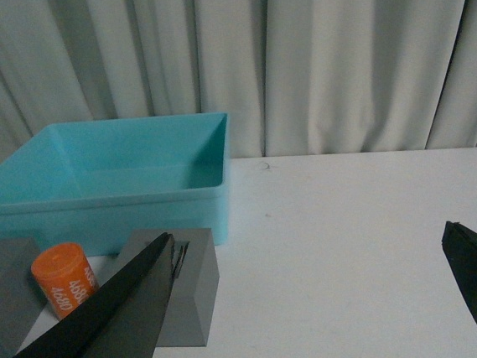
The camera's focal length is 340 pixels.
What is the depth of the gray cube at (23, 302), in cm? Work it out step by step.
Physical size ≈ 10.7 cm
Edges: (23, 238), (23, 340)
Size in the image = 340 - 238 = 102 px
Distance from the camera = focal length · physical size / size in the image = 340 · 10.7 / 102 = 35.7 cm
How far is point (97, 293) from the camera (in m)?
0.074
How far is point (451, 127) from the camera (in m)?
0.638
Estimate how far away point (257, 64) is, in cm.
56.6
